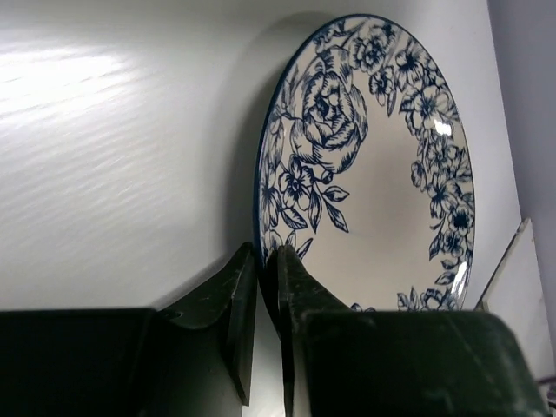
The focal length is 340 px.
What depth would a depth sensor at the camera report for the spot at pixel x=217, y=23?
0.14 meters
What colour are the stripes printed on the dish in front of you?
It has no stripes; it has dark blue flowers
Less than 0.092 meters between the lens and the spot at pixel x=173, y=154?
Nope
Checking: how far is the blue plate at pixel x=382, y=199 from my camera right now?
0.21 meters
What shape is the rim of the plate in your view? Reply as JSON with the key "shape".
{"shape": "round"}
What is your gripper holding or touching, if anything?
The edge of a floral plate
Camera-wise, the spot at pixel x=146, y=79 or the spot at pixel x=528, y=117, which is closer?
The spot at pixel x=146, y=79
